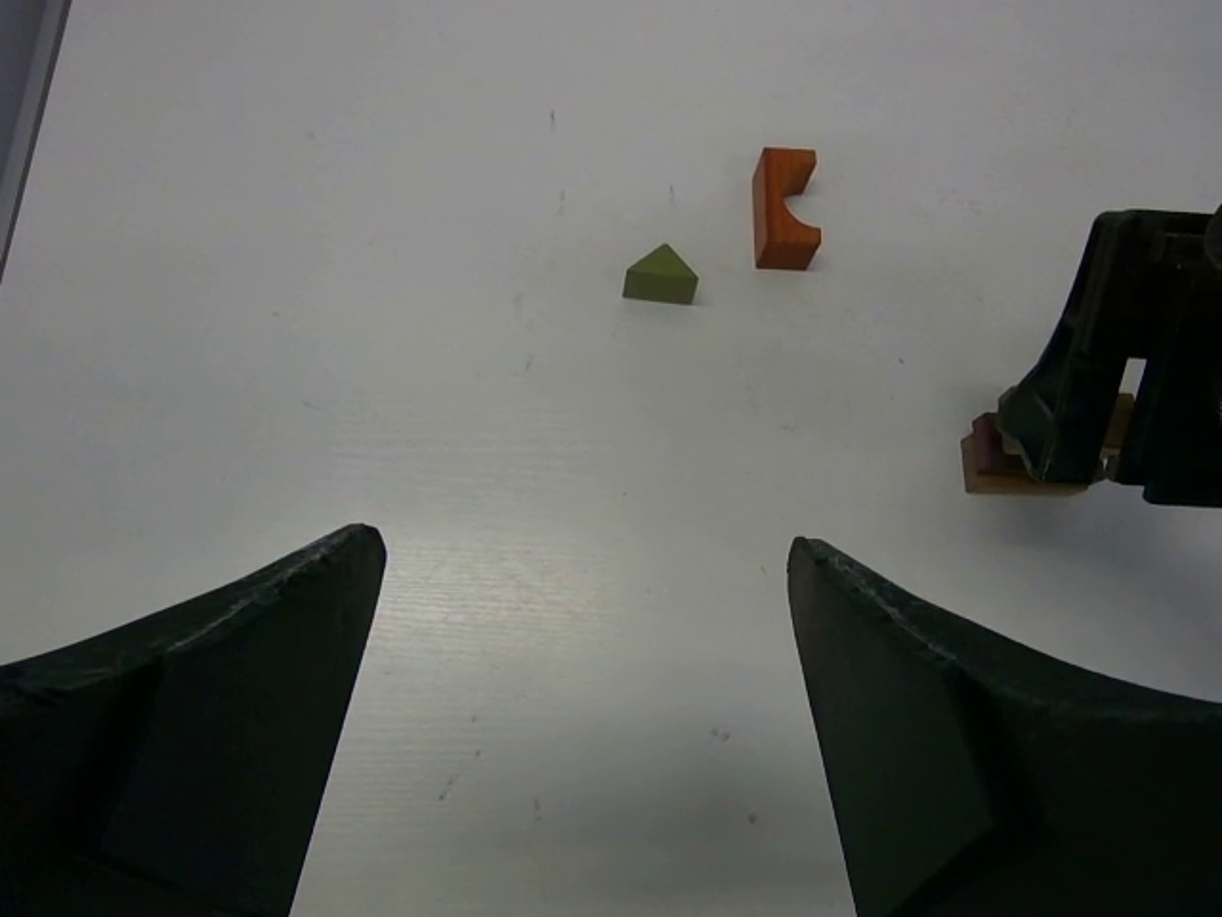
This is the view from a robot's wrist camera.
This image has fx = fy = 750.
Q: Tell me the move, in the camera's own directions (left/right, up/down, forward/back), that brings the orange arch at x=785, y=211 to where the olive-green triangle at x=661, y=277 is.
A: Left: 0.068 meters, down: 0.039 meters, back: 0.010 meters.
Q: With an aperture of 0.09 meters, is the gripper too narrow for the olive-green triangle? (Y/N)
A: N.
